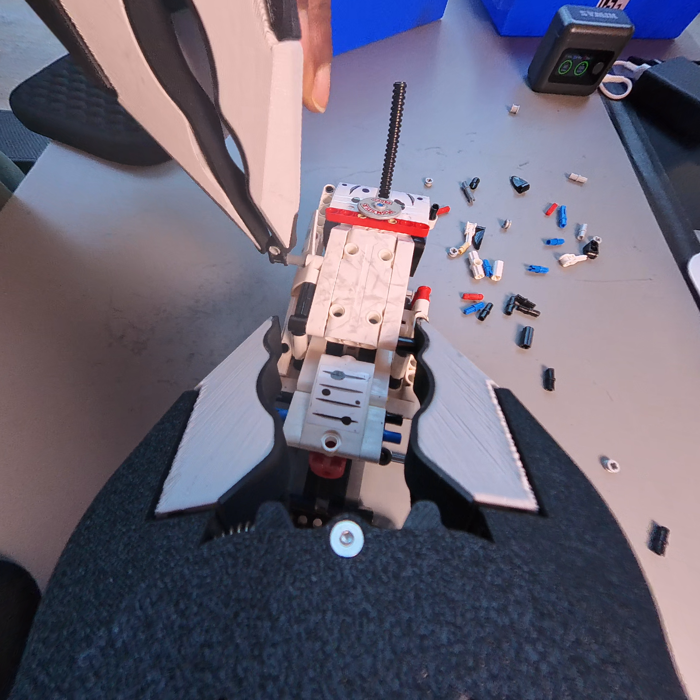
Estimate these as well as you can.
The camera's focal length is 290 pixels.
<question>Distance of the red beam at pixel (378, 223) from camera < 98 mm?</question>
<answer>no</answer>
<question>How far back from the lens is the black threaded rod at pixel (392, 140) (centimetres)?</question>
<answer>Roughly 14.0 cm from the viewpoint.</answer>
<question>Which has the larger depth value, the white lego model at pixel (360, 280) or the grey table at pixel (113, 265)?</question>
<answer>the grey table</answer>
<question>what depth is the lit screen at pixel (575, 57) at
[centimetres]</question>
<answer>It's 31.7 cm away.</answer>
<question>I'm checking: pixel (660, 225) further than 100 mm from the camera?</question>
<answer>yes</answer>
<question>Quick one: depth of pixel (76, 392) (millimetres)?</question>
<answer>The camera is 191 mm from pixel (76, 392).</answer>
